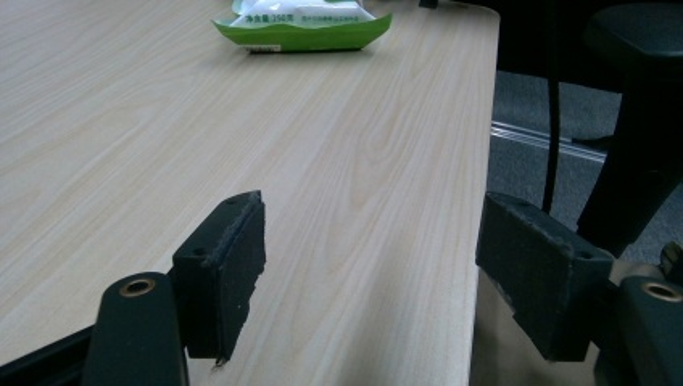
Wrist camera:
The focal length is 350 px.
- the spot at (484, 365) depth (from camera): 22.4 cm
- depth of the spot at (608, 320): 6.8 cm
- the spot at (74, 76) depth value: 27.2 cm
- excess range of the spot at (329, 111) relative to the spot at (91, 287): 9.8 cm
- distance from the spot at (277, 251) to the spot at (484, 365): 15.7 cm
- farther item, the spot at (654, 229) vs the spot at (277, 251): the spot at (654, 229)
